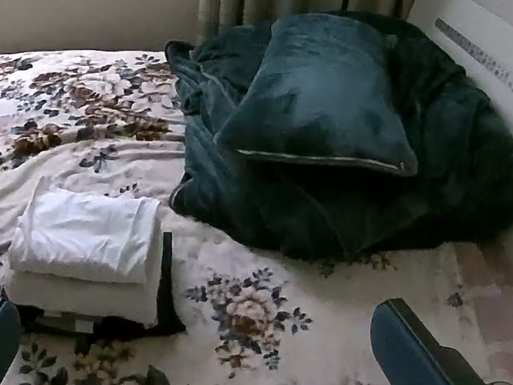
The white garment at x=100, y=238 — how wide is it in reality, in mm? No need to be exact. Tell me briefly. Best guess: 248 mm.
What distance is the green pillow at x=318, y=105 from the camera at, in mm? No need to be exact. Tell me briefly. Looks like 905 mm.
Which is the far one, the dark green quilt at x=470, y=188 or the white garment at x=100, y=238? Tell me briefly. Looks like the dark green quilt.
